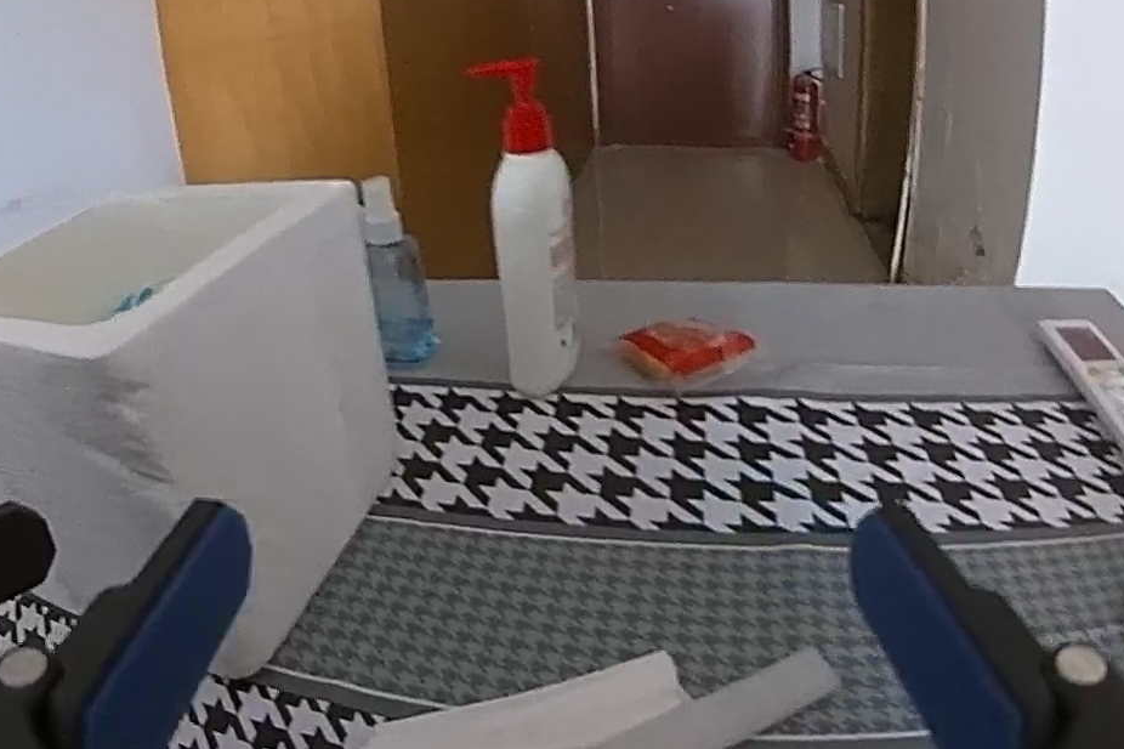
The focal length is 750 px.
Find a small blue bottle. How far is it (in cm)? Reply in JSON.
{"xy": [397, 284], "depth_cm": 48.2}
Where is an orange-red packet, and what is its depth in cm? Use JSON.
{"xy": [688, 351], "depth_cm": 44.8}
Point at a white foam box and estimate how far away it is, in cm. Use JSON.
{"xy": [148, 393], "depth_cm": 20.9}
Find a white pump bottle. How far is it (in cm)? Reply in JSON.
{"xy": [537, 260], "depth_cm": 41.9}
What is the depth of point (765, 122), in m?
3.723
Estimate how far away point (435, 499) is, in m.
0.372
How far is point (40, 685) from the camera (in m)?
0.059
